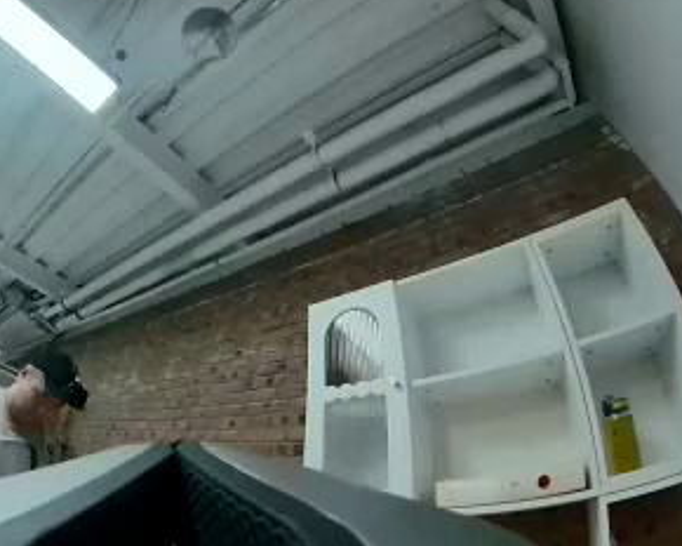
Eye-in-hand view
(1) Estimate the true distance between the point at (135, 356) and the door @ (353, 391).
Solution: 6.2 feet
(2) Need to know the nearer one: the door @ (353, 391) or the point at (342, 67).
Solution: the door @ (353, 391)
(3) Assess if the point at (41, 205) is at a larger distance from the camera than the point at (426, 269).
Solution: yep
